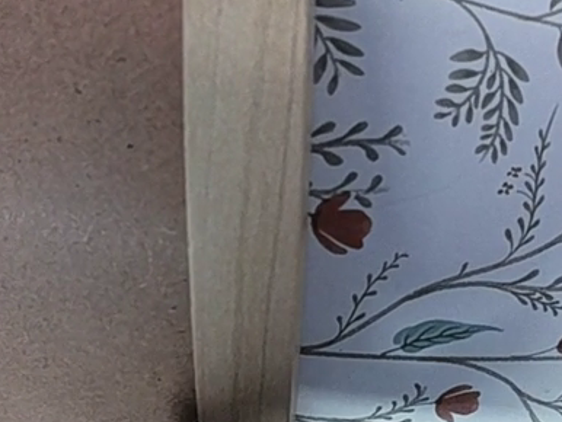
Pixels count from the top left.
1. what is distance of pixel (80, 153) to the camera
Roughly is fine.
9 centimetres
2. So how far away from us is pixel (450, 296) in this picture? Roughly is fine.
10 centimetres
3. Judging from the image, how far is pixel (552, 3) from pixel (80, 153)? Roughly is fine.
10 centimetres
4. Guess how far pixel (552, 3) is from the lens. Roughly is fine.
8 centimetres
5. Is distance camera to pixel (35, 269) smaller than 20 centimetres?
yes
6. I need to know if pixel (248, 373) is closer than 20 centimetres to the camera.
yes
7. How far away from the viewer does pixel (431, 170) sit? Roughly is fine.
9 centimetres
